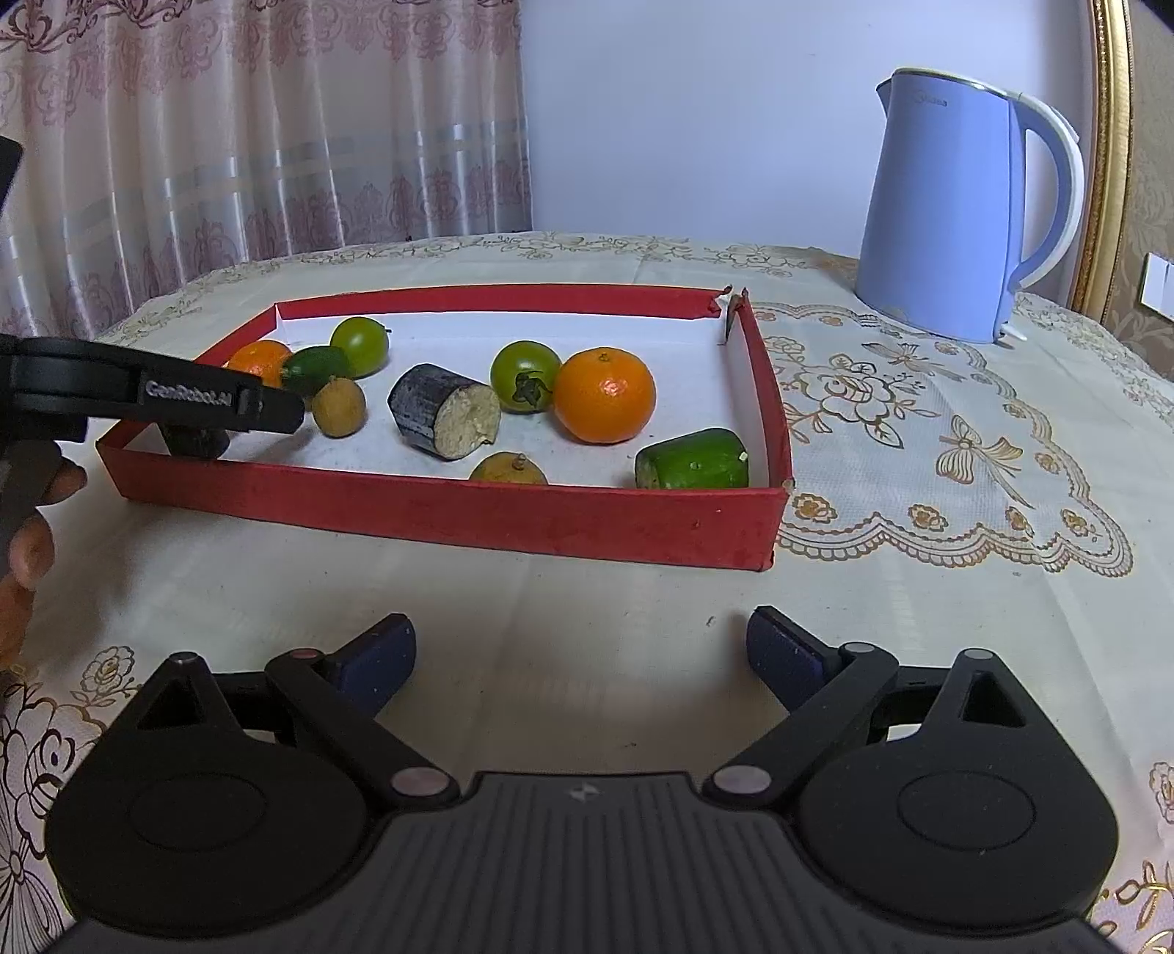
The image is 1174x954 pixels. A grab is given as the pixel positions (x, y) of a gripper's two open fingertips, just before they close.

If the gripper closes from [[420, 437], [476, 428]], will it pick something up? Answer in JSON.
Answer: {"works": false, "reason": "too_narrow"}

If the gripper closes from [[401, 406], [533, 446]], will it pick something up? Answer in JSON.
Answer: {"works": true}

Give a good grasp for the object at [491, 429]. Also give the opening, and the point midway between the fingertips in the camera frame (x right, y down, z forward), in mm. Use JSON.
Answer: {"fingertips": [[377, 447], [518, 419]], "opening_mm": 62, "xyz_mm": [-57, -23, 228]}

